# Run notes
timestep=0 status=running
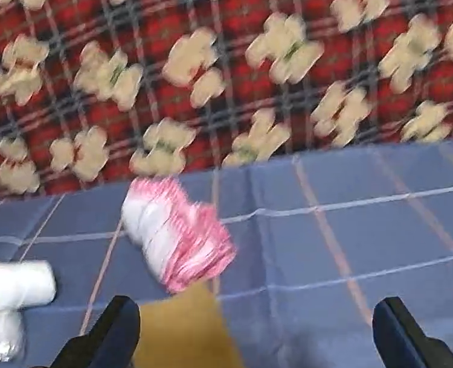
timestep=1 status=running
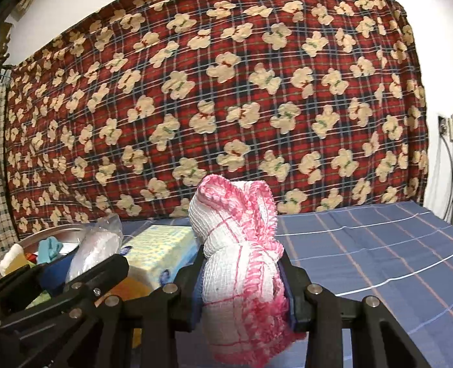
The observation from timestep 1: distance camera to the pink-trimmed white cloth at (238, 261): 8.4 centimetres
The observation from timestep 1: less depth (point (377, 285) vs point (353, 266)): point (377, 285)
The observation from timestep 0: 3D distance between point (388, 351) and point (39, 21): 40.2 centimetres
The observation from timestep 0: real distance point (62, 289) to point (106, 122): 20.0 centimetres
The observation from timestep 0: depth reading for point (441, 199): 30.1 centimetres
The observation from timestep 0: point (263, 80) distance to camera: 38.4 centimetres
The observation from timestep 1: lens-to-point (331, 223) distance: 39.2 centimetres
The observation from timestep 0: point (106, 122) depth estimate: 39.6 centimetres
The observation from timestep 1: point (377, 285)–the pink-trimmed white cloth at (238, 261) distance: 24.4 centimetres
